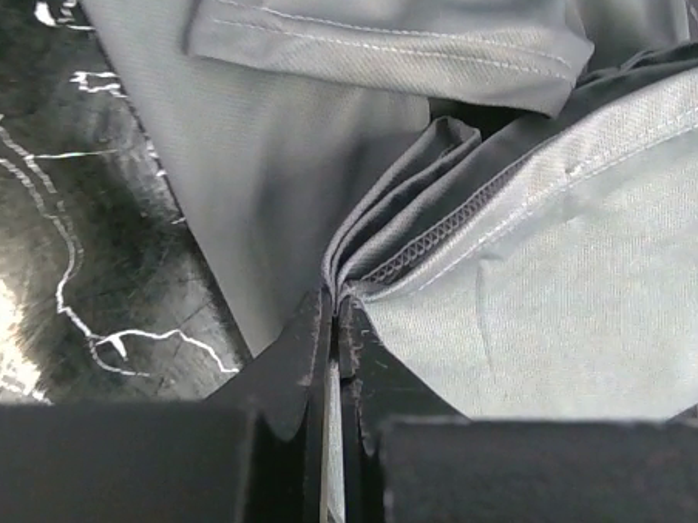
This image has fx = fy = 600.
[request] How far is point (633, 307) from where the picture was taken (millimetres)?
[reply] 241 mm.
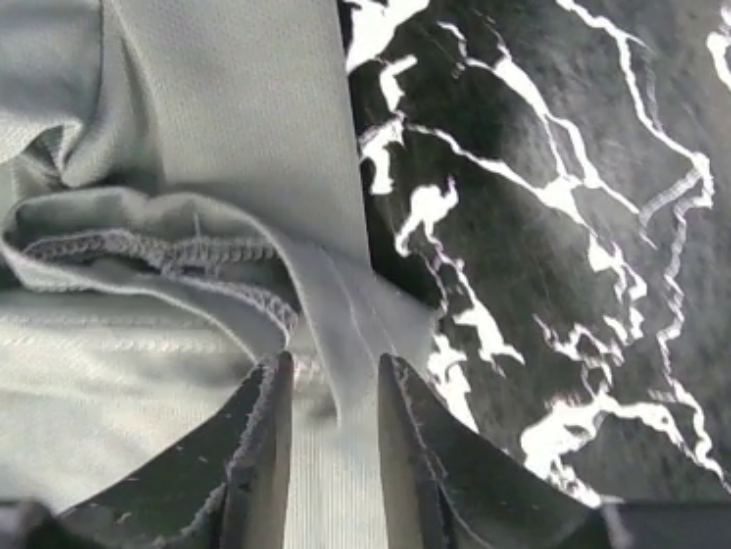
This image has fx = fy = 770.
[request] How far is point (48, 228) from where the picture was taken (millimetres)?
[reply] 199 mm.
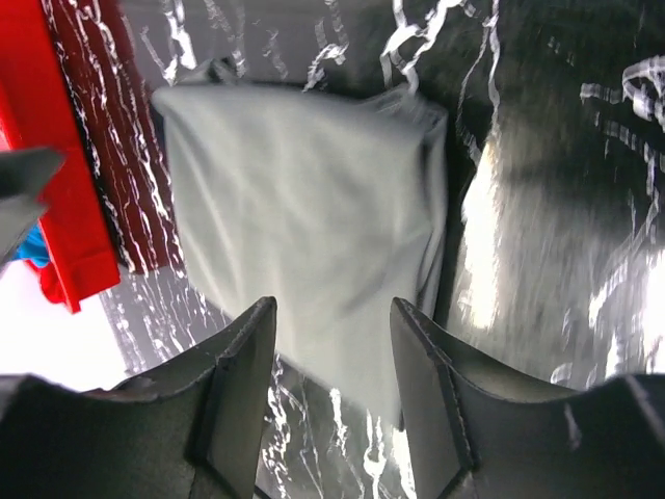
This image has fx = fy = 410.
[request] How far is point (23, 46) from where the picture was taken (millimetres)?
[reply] 449 mm.
